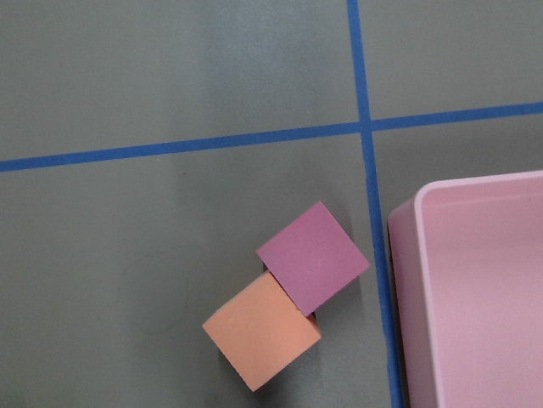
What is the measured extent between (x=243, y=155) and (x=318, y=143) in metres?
0.070

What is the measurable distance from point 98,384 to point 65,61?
0.975ft

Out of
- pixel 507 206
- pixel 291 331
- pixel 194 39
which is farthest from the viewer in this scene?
pixel 194 39

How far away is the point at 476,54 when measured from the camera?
35.8 centimetres

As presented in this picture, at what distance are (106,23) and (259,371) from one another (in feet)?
1.110

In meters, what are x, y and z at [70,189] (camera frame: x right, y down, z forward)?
(-0.184, -0.012, 0.358)

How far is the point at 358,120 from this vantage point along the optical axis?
35.7 cm

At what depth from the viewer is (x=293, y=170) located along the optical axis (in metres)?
0.355

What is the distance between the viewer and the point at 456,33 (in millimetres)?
360

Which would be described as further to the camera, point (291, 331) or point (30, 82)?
point (30, 82)

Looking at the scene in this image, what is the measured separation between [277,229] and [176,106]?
147 mm

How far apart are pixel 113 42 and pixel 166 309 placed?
25.3cm

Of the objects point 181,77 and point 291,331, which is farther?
point 181,77

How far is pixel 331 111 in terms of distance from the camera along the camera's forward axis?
358 mm

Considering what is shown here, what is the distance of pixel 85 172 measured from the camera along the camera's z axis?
14.14 inches

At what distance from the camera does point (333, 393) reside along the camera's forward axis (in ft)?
1.113

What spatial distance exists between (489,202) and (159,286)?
30.2cm

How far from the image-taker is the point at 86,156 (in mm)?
360

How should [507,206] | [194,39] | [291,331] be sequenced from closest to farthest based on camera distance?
1. [291,331]
2. [507,206]
3. [194,39]

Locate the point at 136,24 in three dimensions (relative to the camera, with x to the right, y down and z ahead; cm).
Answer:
(-12.8, -16.8, 36.9)

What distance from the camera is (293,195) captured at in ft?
1.158

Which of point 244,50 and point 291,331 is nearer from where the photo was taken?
point 291,331

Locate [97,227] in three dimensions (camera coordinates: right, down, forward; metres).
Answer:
(-0.157, 0.022, 0.355)
